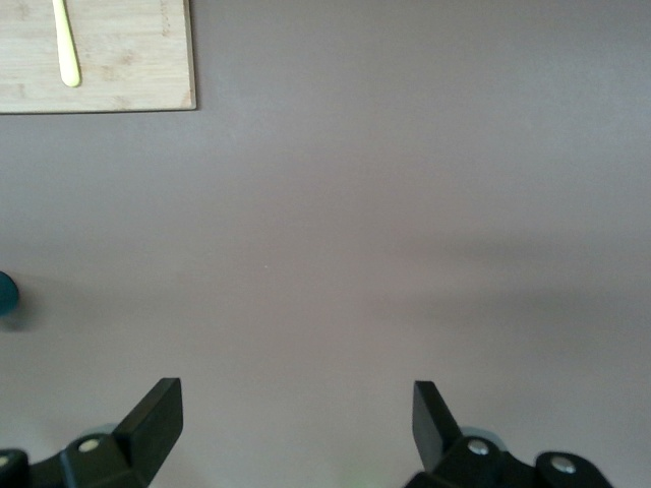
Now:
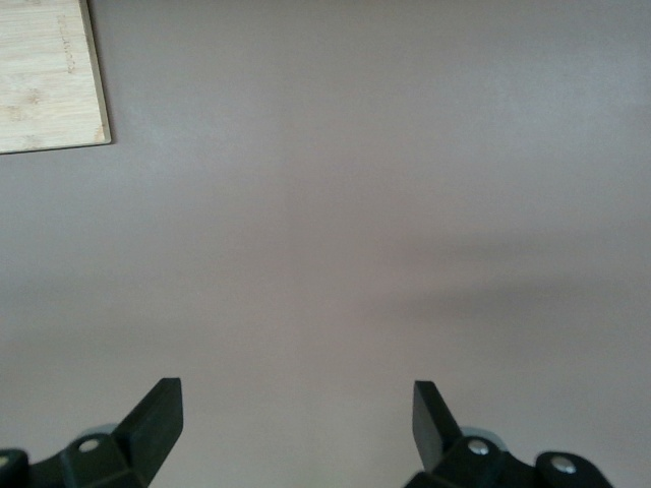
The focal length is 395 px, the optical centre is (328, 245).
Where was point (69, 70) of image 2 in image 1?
[164, 33]
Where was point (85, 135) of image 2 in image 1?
[173, 100]
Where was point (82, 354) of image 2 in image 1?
[149, 314]
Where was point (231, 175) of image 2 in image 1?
[311, 150]
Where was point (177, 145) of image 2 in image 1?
[260, 116]
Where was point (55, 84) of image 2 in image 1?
[148, 46]
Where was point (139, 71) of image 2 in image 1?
[231, 38]
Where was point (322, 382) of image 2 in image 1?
[379, 366]
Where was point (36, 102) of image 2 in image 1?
[129, 63]
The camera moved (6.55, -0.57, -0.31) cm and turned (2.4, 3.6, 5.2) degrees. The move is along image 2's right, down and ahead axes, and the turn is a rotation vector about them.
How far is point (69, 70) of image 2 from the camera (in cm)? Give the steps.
Match in image 1: (164, 33)
Lens distortion: small
Without the rotation = (164, 33) rotated by (-2.4, -3.6, -5.2) degrees = (120, 65)
Parallax in x = 120 − 69 = 51 px
Pixels from centre = 120 − 328 = -208 px
Depth = (focal length × move right − pixels from centre × move ahead) ÷ parallax = (395 × 6.55 − (-208) × (-0.31)) ÷ 51 = (2587.25 − 64.48) ÷ 51 = 2522.77 ÷ 51 = 49.5 cm
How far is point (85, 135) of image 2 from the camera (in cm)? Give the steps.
Match in image 1: (173, 100)
Lens distortion: small
Without the rotation = (173, 100) rotated by (-2.4, -3.6, -5.2) degrees = (134, 131)
Parallax in x = 134 − 85 = 49 px
Pixels from centre = 134 − 328 = -194 px
Depth = (focal length × move right − pixels from centre × move ahead) ÷ parallax = (395 × 6.55 − (-194) × (-0.31)) ÷ 49 = (2587.25 − 60.14) ÷ 49 = 2527.11 ÷ 49 = 51.6 cm
